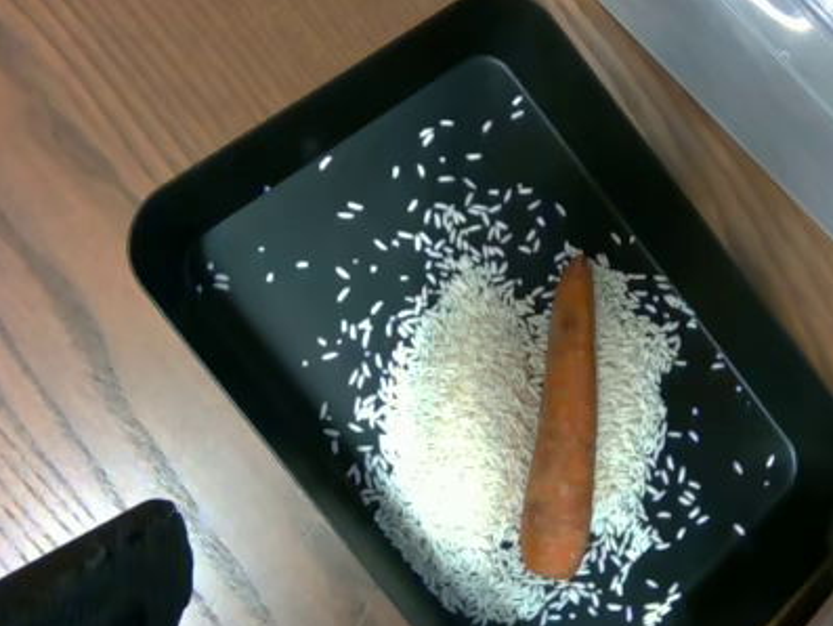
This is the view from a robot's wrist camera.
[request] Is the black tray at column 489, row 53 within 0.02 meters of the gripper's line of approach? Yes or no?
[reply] no
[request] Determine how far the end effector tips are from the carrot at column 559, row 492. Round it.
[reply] Roughly 0.17 meters.
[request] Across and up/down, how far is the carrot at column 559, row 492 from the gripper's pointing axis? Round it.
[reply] 0.02 meters right, 0.11 meters down.
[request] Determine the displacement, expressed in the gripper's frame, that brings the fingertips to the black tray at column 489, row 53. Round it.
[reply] 0.01 meters left, 0.03 meters up, 0.25 meters forward.
